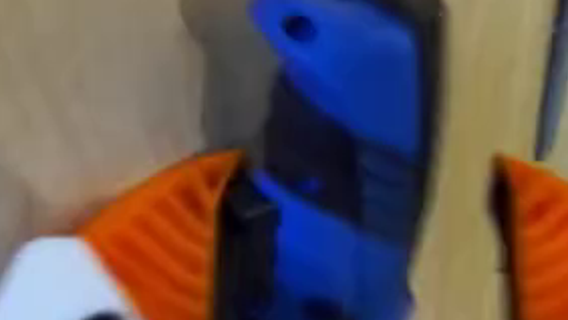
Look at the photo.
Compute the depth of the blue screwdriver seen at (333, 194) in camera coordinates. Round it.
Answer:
It's roughly 8 inches from the lens.
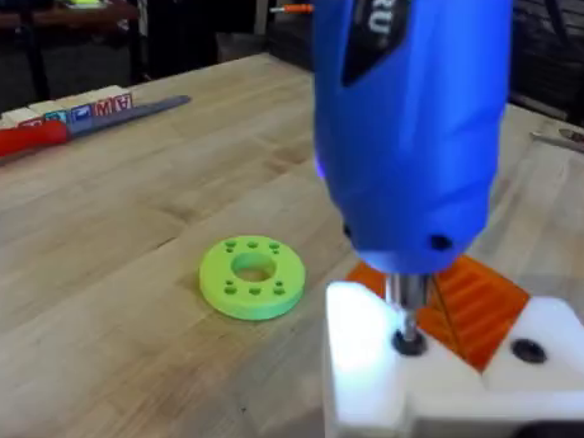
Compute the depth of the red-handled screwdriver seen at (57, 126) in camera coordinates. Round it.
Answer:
It's roughly 21 inches from the lens.
